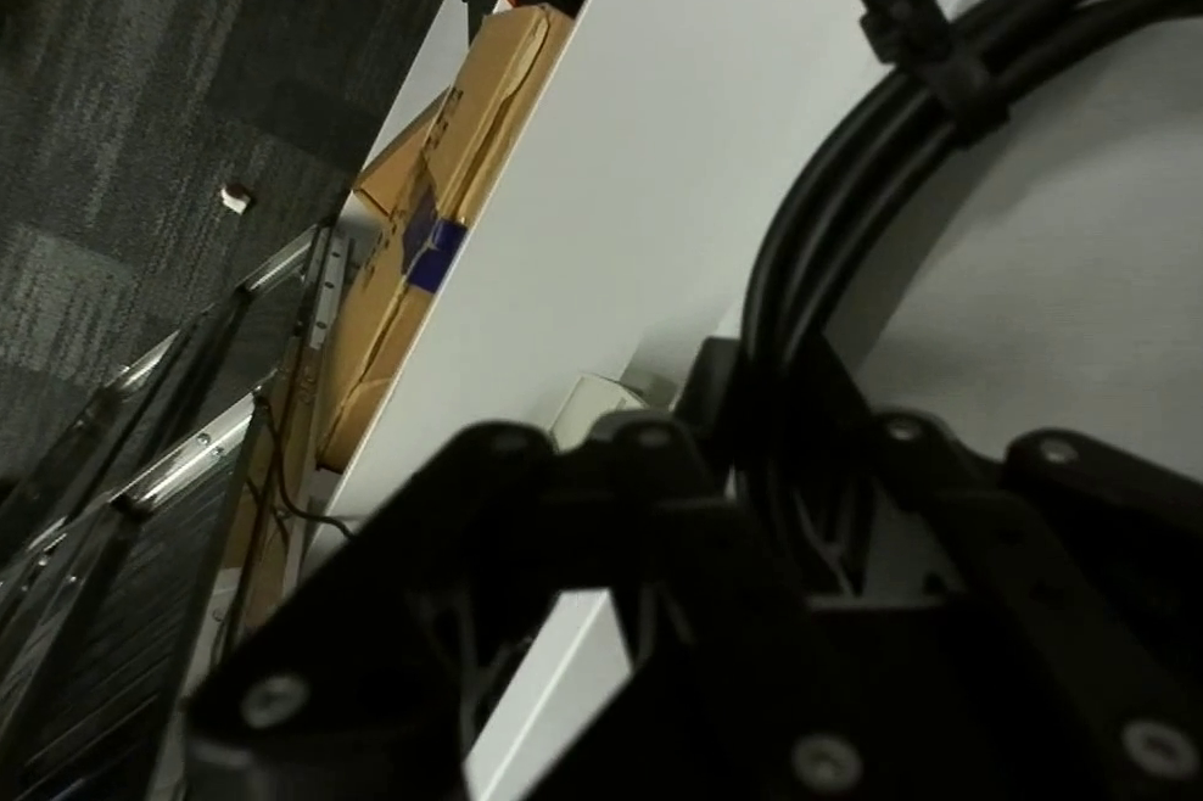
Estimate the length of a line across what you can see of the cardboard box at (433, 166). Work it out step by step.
Physical size ~ 32.5 cm
Opposite edges: (325, 379), (514, 10)
Apparent size = sqrt((514 - 325)**2 + (379 - 10)**2) = 415 px
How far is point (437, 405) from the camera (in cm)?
49.6
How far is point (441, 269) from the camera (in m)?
0.59
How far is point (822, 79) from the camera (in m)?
0.49
